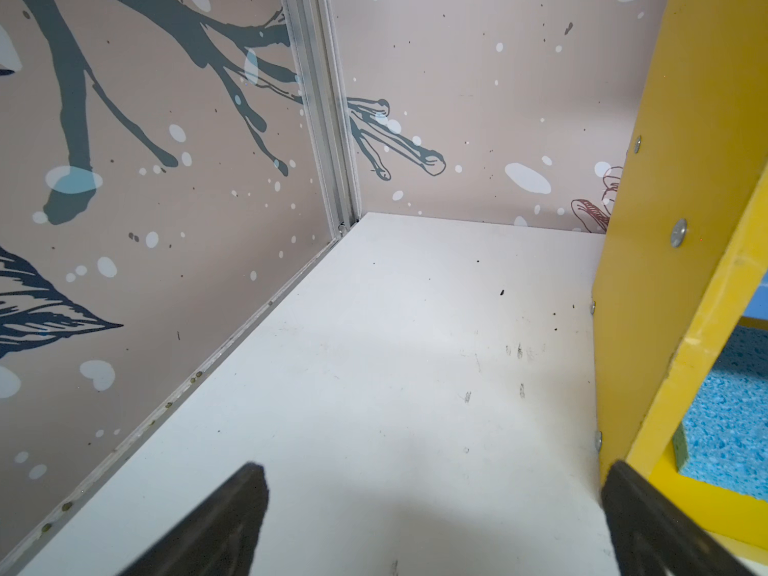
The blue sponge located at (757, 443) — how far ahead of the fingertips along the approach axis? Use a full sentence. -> The approach depth from the fingertips to the blue sponge located at (757, 443) is about 6.4 cm.
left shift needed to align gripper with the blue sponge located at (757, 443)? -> no
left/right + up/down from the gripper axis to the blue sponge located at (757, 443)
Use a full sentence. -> To line the gripper up with the blue sponge located at (757, 443) in its own frame, it should move 17.4 cm to the right and 6.7 cm down.
